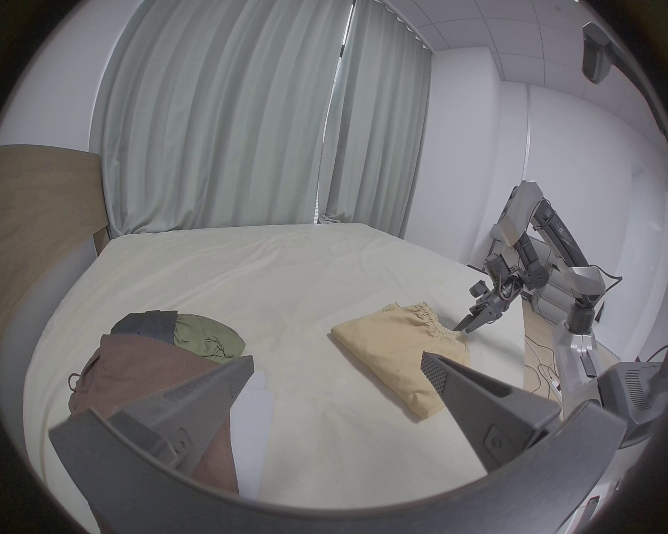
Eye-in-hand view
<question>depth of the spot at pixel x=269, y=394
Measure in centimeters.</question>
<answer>22.3 centimeters</answer>
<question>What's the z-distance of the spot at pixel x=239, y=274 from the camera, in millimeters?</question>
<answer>537 millimeters</answer>
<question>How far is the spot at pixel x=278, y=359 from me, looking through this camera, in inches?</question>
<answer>11.7 inches</answer>
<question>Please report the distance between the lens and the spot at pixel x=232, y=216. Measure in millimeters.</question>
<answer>1086 millimeters</answer>
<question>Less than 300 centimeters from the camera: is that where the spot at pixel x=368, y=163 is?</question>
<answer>yes</answer>
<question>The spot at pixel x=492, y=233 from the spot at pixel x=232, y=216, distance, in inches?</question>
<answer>106.3 inches</answer>
